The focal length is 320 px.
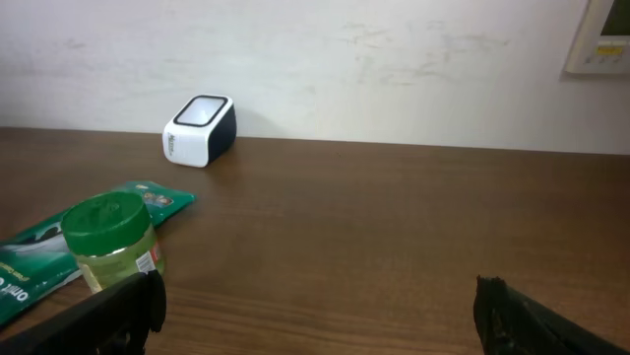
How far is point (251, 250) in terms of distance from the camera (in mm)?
358

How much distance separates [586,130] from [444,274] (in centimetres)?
46.6

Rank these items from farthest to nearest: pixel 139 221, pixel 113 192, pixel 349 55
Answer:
pixel 349 55 → pixel 113 192 → pixel 139 221

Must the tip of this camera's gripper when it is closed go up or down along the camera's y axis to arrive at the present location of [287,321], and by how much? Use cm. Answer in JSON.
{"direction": "down", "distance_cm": 9.3}

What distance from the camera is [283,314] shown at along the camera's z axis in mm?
286

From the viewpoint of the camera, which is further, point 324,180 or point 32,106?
point 32,106

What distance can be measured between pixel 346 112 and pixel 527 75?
309 millimetres

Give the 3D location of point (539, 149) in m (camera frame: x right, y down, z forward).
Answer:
(0.428, -0.051, 0.595)

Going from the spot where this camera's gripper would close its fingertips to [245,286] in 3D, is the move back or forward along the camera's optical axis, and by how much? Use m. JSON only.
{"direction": "forward", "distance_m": 0.219}

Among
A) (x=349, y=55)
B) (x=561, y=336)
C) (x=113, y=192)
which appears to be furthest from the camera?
(x=349, y=55)

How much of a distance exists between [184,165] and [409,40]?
1.422ft

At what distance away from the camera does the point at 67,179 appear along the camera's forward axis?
502 mm

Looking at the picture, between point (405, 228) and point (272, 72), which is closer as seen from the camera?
point (405, 228)

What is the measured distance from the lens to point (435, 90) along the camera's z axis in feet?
1.851

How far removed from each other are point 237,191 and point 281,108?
0.717 feet

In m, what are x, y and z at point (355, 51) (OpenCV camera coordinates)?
(0.075, -0.214, 0.549)

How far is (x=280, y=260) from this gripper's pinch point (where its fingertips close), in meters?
0.259

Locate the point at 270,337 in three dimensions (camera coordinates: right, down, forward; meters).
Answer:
(-0.035, 0.135, 0.266)

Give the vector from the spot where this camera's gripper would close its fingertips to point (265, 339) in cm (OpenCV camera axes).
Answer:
(-3.9, 10.1, 17.0)

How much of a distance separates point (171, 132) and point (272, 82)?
200 millimetres

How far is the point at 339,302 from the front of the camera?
297mm

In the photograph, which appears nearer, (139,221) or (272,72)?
(139,221)

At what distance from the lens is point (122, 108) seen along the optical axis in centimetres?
65.9

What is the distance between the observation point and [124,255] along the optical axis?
273mm

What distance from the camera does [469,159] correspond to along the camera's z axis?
0.560 m

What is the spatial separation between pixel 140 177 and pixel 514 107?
64.8 centimetres

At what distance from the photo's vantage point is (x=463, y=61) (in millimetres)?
537
